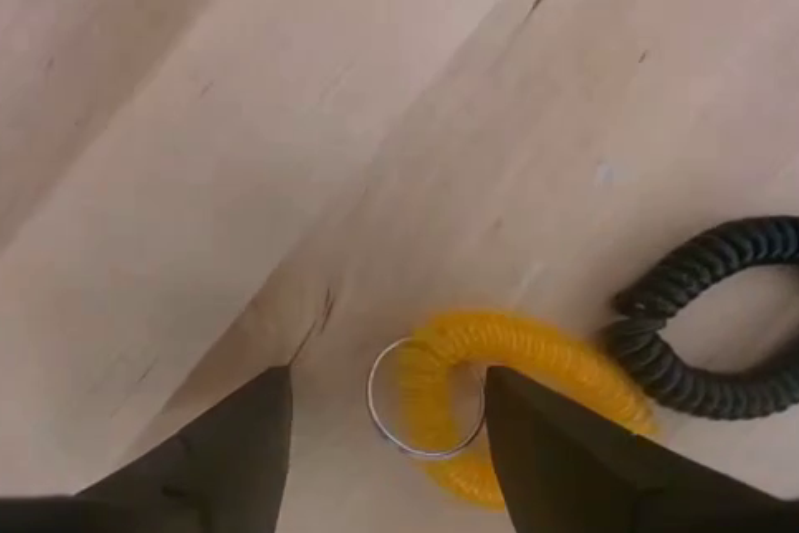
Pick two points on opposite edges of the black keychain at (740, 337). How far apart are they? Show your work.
Real size ≈ 4.3 cm
Opposite edges: (740, 220), (740, 417)
Size in the image = 417 - 220 = 197 px
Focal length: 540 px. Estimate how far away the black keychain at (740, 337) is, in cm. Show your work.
Depth = focal length · real size / size in the image = 540 · 4.3 / 197 = 11.8 cm
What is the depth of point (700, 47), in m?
0.11
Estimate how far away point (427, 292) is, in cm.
11.2
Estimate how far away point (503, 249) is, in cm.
11.2
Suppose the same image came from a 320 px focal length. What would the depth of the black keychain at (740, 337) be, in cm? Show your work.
Depth = focal length · real size / size in the image = 320 · 4.3 / 197 = 7.0 cm
